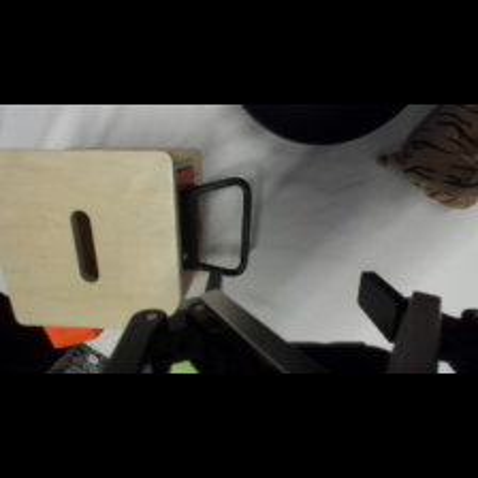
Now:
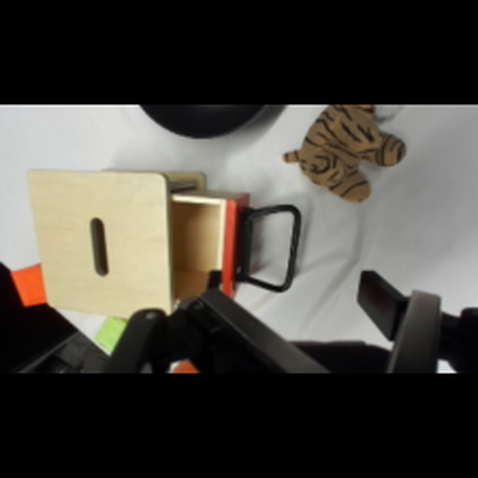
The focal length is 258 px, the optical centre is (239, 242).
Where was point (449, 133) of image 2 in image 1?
out of view
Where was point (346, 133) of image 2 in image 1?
out of view
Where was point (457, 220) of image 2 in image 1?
out of view
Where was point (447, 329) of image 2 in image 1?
on the gripper
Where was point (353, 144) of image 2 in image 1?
out of view
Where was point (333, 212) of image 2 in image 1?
[425, 217]
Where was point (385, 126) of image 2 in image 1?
out of view
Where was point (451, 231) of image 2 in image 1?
out of view
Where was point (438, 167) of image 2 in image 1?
out of view
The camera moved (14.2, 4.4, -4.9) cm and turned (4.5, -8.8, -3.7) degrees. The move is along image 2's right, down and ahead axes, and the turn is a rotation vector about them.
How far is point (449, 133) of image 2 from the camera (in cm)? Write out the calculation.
Same point in image 1: out of view, so can't triangulate
Depth ≈ 26.5 cm
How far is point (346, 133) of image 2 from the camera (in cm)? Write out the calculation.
Same point in image 1: out of view, so can't triangulate
Depth ≈ 22.3 cm
